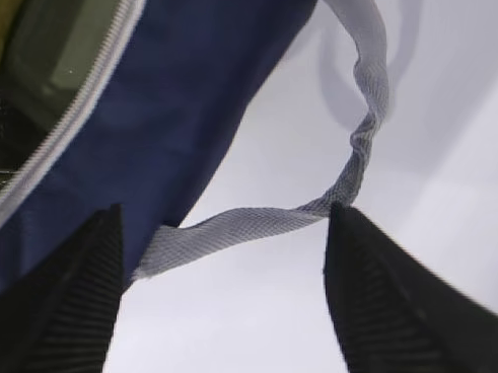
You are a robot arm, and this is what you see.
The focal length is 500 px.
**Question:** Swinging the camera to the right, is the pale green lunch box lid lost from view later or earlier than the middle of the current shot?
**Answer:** Earlier.

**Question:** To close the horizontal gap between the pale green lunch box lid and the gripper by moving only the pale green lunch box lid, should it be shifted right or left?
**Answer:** Right.

